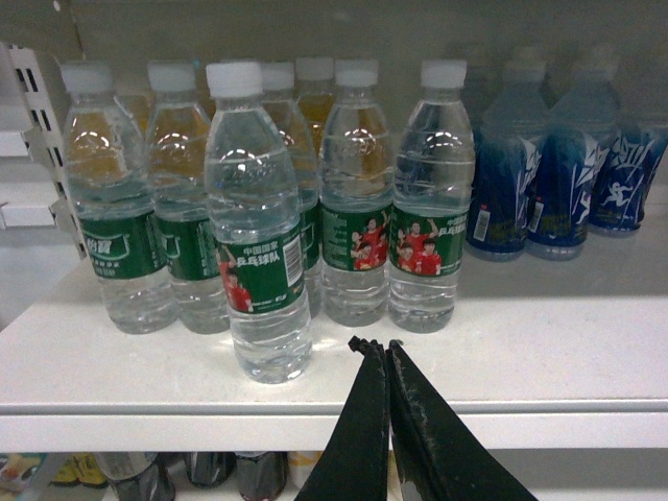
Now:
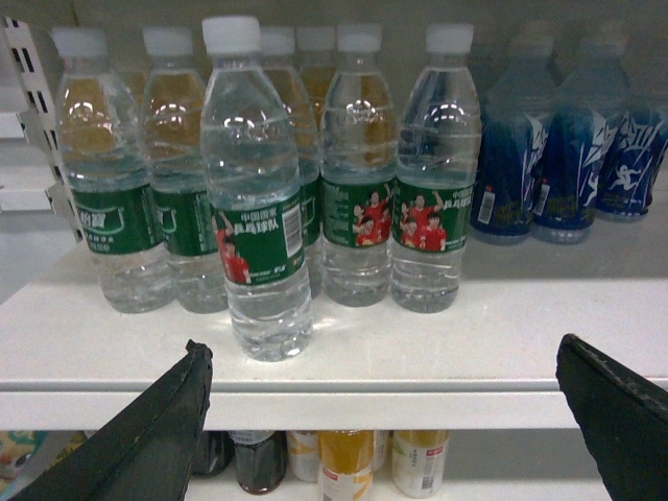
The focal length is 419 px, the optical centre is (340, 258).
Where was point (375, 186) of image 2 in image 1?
[372, 213]
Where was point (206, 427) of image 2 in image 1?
[209, 449]
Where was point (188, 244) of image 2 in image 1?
[191, 269]
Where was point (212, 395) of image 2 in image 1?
[215, 418]
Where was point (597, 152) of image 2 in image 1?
[589, 173]
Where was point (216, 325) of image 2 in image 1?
[218, 345]
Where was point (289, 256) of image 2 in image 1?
[290, 285]
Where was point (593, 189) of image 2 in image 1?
[585, 207]
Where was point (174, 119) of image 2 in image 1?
[178, 147]
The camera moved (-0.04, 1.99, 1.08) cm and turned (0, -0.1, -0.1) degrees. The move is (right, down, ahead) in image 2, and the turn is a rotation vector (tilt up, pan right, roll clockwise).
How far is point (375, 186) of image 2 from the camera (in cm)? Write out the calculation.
In image 1: (372, 213)
Lens distortion: small
With the camera's turn undone = (372, 213) rotated by (0, 0.1, 0.1) degrees = (373, 213)
Parallax in y = 213 - 186 = 27 px
Pixels from centre = 213 - 258 = -45 px
Depth = (focal length · move down - pixels from centre · move ahead) / parallax = (419 · 1.99 - (-45) · 1.08) / 27 = (833.81 - (-48.6)) / 27 = 882.41 / 27 = 32.7 cm
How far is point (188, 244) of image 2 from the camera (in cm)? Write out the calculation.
In image 1: (191, 269)
Lens distortion: small
With the camera's turn undone = (191, 269) rotated by (0, 0.1, 0.1) degrees = (192, 269)
Parallax in y = 269 - 244 = 25 px
Pixels from centre = 269 - 258 = 11 px
Depth = (focal length · move down - pixels from centre · move ahead) / parallax = (419 · 1.99 - 11 · 1.08) / 25 = (833.81 - 11.88) / 25 = 821.93 / 25 = 32.9 cm
